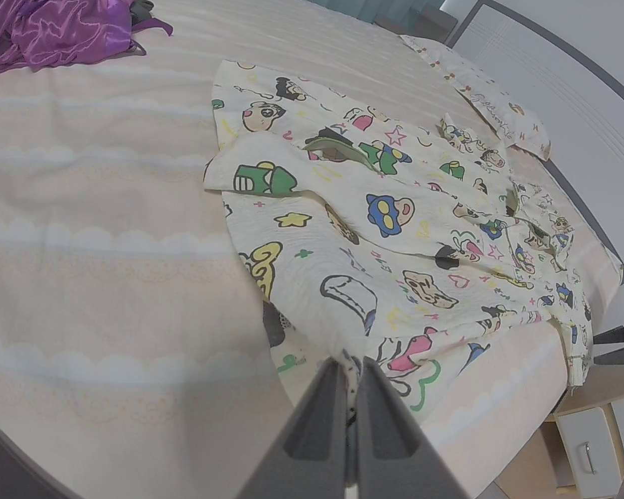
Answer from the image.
What's the depth of the spot at (478, 434) in this frame?
[a] 3 in
[b] 6 in
b

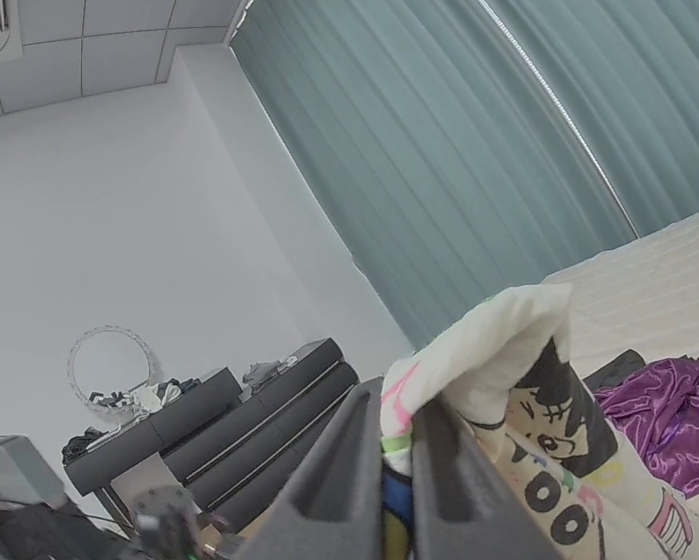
What's the depth of the spot at (343, 336) in this frame?
[a] 313 in
[b] 573 in
[c] 93 in
[d] 171 in
c

